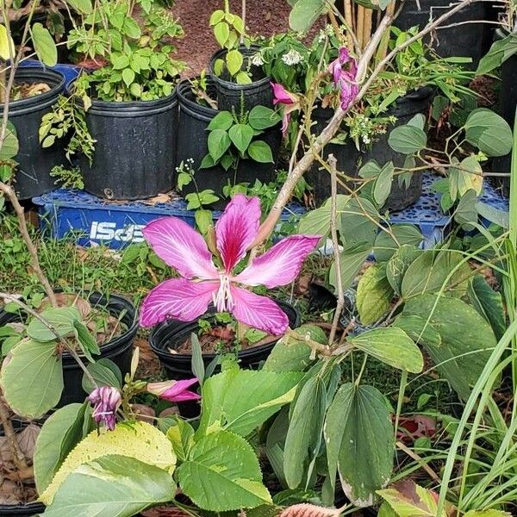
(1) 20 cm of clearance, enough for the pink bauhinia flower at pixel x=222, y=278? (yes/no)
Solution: yes
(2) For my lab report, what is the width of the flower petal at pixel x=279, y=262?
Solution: about 2.8 cm
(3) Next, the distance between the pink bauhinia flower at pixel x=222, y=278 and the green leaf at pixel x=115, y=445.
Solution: about 18.9 cm
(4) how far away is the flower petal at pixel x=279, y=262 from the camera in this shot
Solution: about 99.4 cm
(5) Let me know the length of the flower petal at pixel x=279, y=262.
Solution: about 6.8 cm
